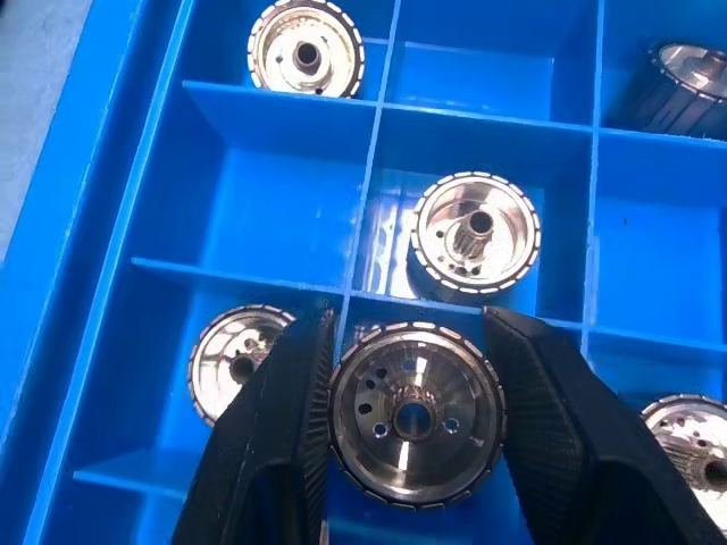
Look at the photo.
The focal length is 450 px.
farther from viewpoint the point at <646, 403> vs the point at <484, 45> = point at <484, 45>
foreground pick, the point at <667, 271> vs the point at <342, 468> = point at <342, 468>
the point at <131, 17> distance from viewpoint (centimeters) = 11.3
